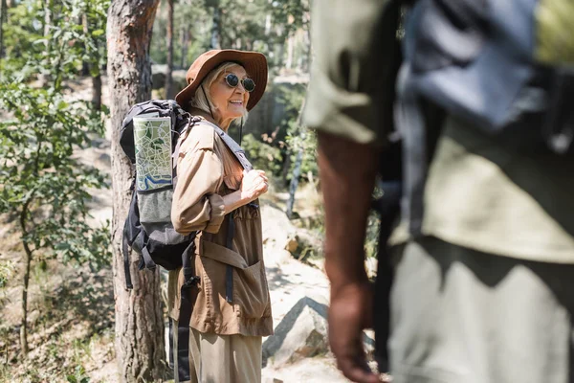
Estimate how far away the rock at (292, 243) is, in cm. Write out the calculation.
Opposite edges: (291, 236), (291, 253)
True size ≈ 28.4 cm
Size in the image = 253 - 236 = 17 px
Focal length ≈ 580 px
Depth = focal length · true size / size in the image = 580 · 28.4 / 17 = 968.9 cm
